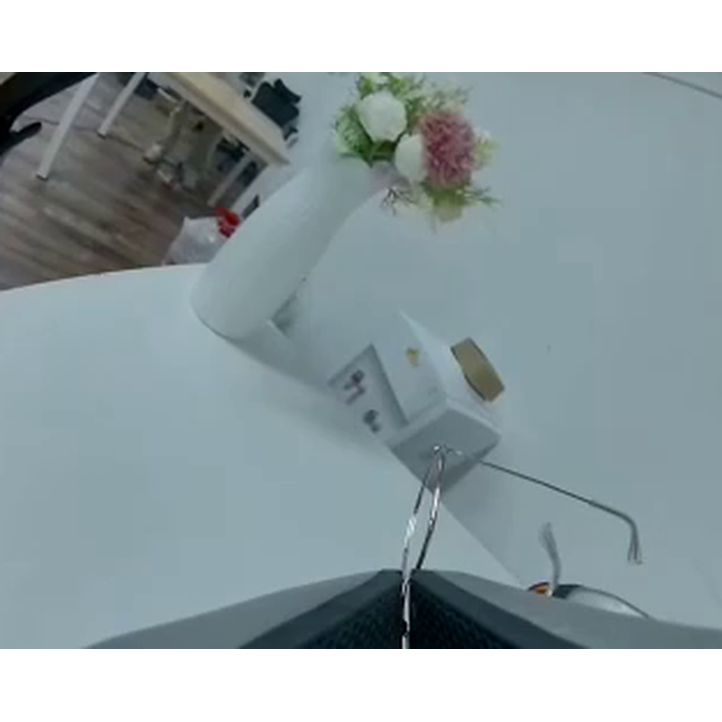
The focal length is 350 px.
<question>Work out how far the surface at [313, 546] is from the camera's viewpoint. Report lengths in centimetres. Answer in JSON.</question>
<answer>{"estimate_cm": 29}</answer>
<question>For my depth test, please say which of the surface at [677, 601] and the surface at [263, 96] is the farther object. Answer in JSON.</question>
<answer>{"estimate": "surface at [263, 96]"}</answer>
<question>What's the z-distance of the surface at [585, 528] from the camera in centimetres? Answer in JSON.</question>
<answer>{"estimate_cm": 61}</answer>
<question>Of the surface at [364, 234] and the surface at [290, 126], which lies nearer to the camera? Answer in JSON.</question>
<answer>{"estimate": "surface at [364, 234]"}</answer>
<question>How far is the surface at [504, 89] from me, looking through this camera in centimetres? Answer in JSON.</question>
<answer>{"estimate_cm": 147}</answer>
